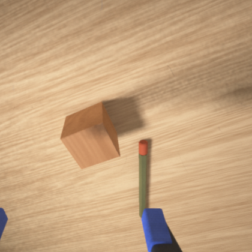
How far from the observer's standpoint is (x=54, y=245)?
291 millimetres

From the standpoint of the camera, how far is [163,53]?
0.507 feet

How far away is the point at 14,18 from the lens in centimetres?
12.5

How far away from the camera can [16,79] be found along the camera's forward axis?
14.7cm

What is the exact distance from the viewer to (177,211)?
10.62 inches

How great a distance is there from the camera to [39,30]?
0.132 m

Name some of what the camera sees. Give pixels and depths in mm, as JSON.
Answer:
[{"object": "pencil", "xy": [143, 175], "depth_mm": 212}, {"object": "block", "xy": [90, 136], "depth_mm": 143}]

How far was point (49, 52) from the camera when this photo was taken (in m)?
0.141

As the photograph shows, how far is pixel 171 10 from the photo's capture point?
0.140 meters

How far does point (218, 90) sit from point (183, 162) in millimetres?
83

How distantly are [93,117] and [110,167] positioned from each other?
8.2cm

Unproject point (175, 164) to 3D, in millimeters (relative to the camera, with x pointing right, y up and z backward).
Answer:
(50, -42, -220)

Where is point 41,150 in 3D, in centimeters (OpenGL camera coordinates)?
(-8.8, -2.6, -18.8)
